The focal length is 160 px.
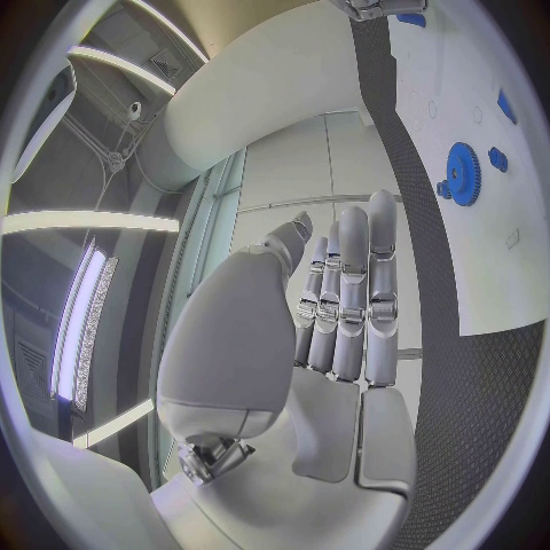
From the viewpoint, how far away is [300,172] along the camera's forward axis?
1303 mm

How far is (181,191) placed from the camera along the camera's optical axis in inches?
73.73

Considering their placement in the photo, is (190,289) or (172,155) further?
(190,289)

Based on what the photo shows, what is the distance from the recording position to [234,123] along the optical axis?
3.500 feet

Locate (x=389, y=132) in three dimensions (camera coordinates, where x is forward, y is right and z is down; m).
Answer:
(0.277, 0.289, -0.301)

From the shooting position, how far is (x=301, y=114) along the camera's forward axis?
0.997 metres

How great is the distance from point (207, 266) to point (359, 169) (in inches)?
71.77

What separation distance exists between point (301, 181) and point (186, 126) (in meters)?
1.152

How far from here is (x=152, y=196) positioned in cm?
150.3

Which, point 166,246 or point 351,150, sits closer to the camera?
point 351,150

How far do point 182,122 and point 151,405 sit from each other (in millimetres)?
2164

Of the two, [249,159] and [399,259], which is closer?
[399,259]

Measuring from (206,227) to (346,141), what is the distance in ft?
6.183

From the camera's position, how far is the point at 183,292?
5.416 ft

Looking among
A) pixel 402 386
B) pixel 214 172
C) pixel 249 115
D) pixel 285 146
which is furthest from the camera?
pixel 214 172

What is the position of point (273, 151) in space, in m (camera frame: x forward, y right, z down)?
(1.531, -0.049, -1.117)

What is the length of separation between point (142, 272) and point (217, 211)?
116.5 cm

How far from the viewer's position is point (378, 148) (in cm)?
102.0

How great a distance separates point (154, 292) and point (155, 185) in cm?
111.2

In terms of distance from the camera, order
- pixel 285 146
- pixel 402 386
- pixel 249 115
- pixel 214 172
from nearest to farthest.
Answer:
pixel 402 386, pixel 249 115, pixel 285 146, pixel 214 172

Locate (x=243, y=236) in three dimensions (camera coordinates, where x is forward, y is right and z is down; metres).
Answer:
(1.429, -0.321, -0.305)

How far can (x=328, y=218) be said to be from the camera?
3.644 ft

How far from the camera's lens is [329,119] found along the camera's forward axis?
129.6 centimetres
